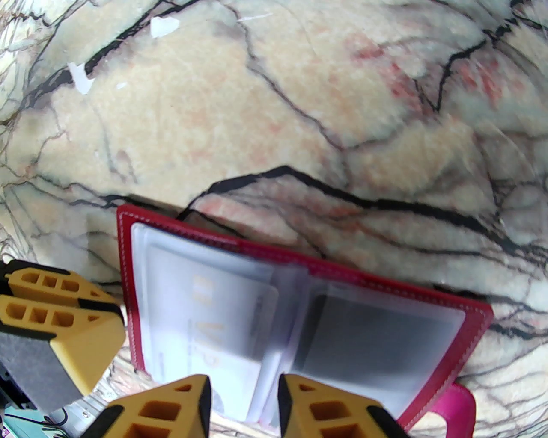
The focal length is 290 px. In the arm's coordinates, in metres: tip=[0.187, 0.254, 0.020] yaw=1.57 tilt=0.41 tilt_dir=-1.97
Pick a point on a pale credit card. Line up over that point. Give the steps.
Pale credit card: at (214, 317)
Where the gripper would land: (264, 344)
Offset right in the picture ≈ -0.020 m
Offset up in the picture ≈ 0.007 m
Picture right, in the arm's axes = (cos(yaw), sin(yaw)) = (cos(1.57), sin(1.57)) = (0.001, 1.000)
Picture up, in the arm's axes = (-sin(yaw), cos(yaw)) = (-1.000, 0.001)
Move = offset right * picture right + offset up * picture up = -0.020 * (0.001, 1.000) + 0.007 * (-1.000, 0.001) = (-0.007, -0.020) m
Goal = tip + move = (0.187, 0.254) + (-0.007, -0.020) = (0.180, 0.234) m
Length of the move = sqrt((-0.007)^2 + (-0.020)^2) = 0.021 m
Lined up to begin with (within 0.02 m)? 0.021 >= 0.02, so no
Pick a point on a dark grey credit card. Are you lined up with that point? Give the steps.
Dark grey credit card: at (364, 342)
Where the gripper would land: (264, 344)
Offset right in the picture ≈ 0.036 m
Offset up in the picture ≈ 0.006 m
Picture right, in the arm's axes = (cos(yaw), sin(yaw)) = (cos(1.57), sin(1.57)) = (0.001, 1.000)
Picture up, in the arm's axes = (-sin(yaw), cos(yaw)) = (-1.000, 0.001)
Move = offset right * picture right + offset up * picture up = 0.036 * (0.001, 1.000) + 0.006 * (-1.000, 0.001) = (-0.006, 0.036) m
Goal = tip + move = (0.187, 0.254) + (-0.006, 0.036) = (0.181, 0.290) m
Length of the move = sqrt((-0.006)^2 + 0.036^2) = 0.036 m
Lined up (within 0.02 m)? 0.036 >= 0.02, so no
